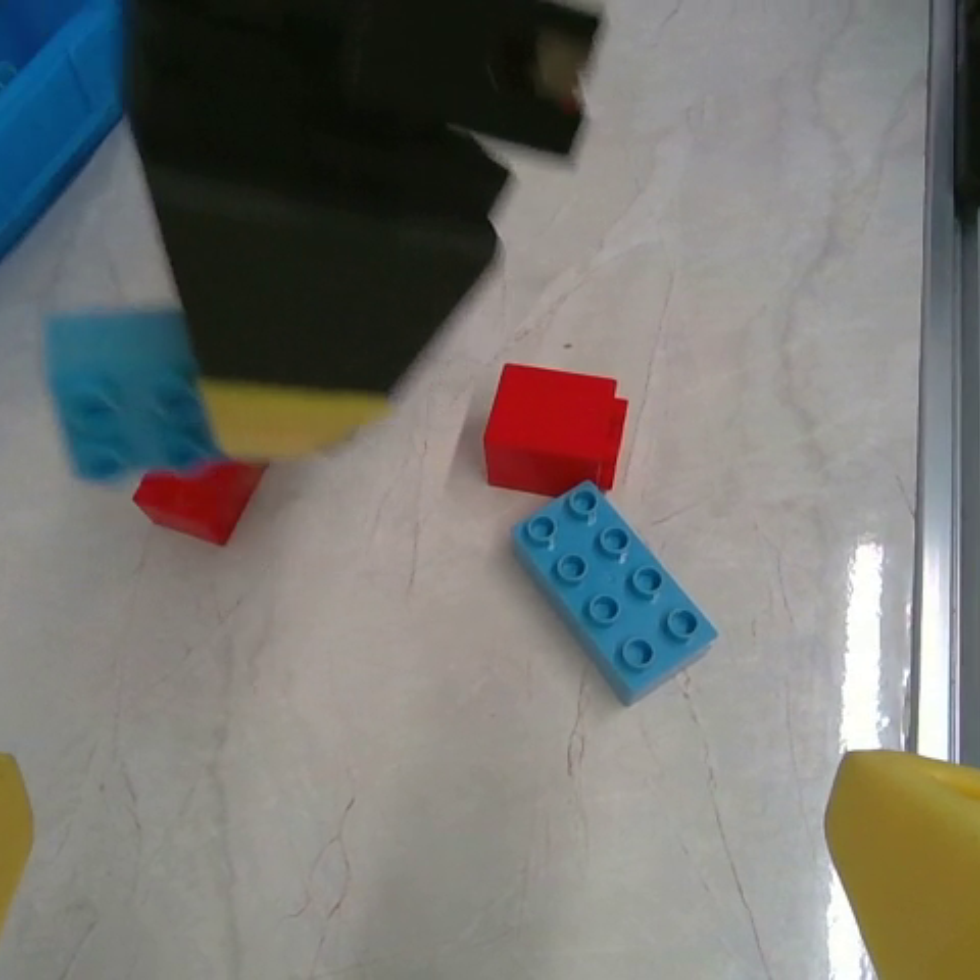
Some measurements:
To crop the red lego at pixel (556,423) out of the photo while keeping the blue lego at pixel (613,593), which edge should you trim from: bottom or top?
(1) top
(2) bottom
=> 1
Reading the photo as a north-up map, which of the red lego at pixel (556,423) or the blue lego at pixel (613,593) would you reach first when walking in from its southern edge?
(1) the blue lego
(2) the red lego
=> 1
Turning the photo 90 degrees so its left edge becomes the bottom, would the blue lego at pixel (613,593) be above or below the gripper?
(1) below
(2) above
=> 2
